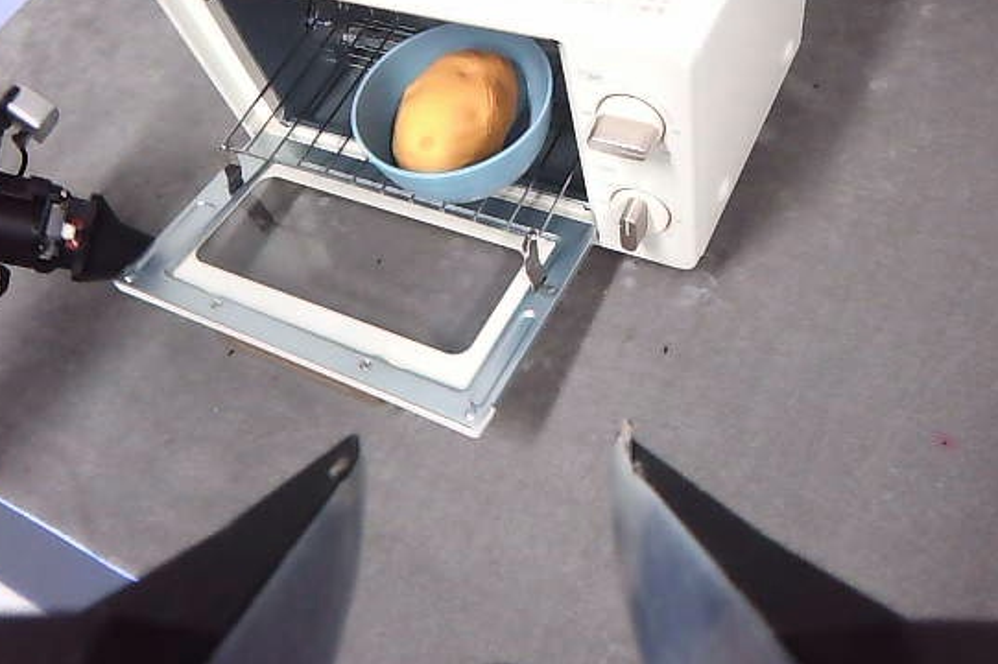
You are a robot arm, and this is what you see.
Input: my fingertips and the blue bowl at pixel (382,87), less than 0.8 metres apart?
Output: Yes
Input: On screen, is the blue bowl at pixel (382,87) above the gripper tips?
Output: Yes
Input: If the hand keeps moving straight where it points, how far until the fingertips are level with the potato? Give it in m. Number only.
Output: 0.359
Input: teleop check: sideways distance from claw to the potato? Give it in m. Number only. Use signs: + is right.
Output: -0.017
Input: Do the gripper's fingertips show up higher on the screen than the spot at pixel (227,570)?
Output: Yes
